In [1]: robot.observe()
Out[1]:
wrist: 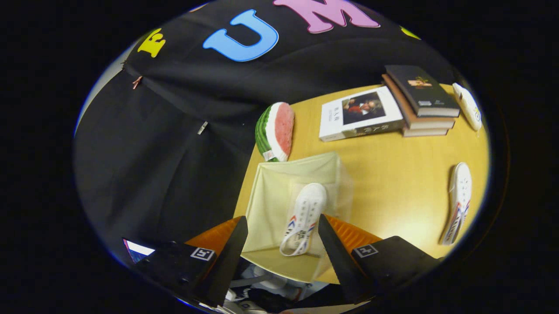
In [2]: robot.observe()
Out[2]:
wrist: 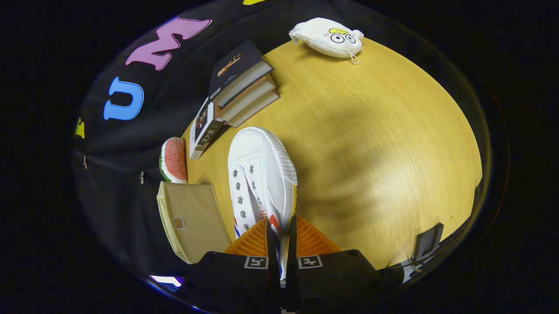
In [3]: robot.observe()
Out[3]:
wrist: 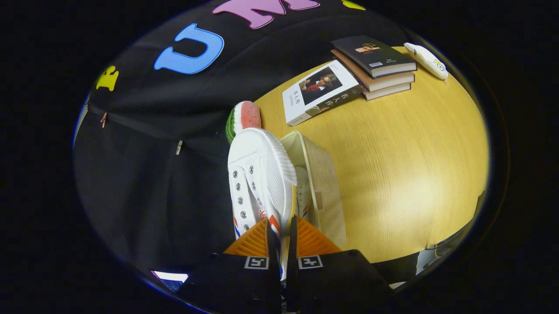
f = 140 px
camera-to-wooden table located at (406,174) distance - 239 mm
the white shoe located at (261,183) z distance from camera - 136 mm
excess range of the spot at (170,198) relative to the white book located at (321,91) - 309 mm
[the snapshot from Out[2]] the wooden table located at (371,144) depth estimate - 195 mm
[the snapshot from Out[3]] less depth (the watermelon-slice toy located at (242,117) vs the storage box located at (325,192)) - the storage box
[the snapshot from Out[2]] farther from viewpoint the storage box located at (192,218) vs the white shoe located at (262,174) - the storage box
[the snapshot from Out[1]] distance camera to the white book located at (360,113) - 360 mm
